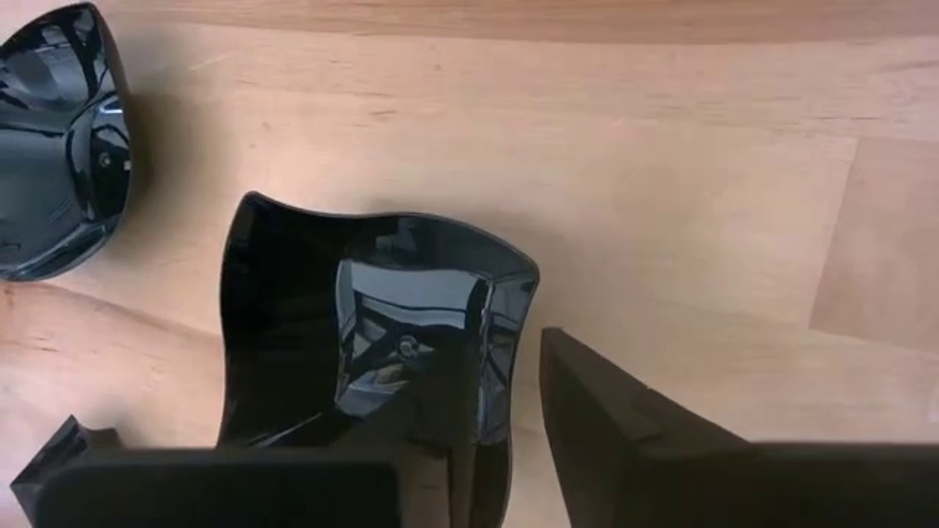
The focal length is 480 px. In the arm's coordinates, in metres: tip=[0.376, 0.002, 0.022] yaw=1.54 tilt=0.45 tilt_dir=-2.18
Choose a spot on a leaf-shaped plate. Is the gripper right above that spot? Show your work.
Leaf-shaped plate: at (53, 140)
Going straight down, the gripper lands at: (520, 340)
Offset right in the image ≈ -0.174 m
Offset up in the image ≈ 0.056 m
Image right, in the arm's axes = (cos(yaw), sin(yaw)) = (cos(1.54), sin(1.54)) = (0.031, 1.000)
Image up, in the arm's axes = (-sin(yaw), cos(yaw)) = (-1.000, 0.031)
Move = offset right × image right + offset up × image up = -0.174 × (0.031, 1.000) + 0.056 × (-1.000, 0.031) = (-0.061, -0.172) m
Goal = tip + move = (0.376, 0.002) + (-0.061, -0.172) = (0.315, -0.170) m
Length of the move = √((-0.061)² + (-0.172)²) = 0.182 m
Lined up (within 0.02 m)? 0.182 ≥ 0.02, so no
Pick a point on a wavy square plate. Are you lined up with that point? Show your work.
Wavy square plate: at (373, 338)
Going straight down, the gripper lands at: (520, 340)
Offset right in the image ≈ -0.039 m
Offset up in the image ≈ -0.002 m
Image right, in the arm's axes = (cos(yaw), sin(yaw)) = (cos(1.54), sin(1.54)) = (0.031, 1.000)
Image up, in the arm's axes = (-sin(yaw), cos(yaw)) = (-1.000, 0.031)
Move = offset right × image right + offset up × image up = -0.039 × (0.031, 1.000) + (-0.002) × (-1.000, 0.031) = (0.001, -0.039) m
Goal = tip + move = (0.376, 0.002) + (0.001, -0.039) = (0.377, -0.037) m
Length of the move = √(0.001² + (-0.039)²) = 0.039 m
Lined up (within 0.02 m)? 0.039 ≥ 0.02, so no
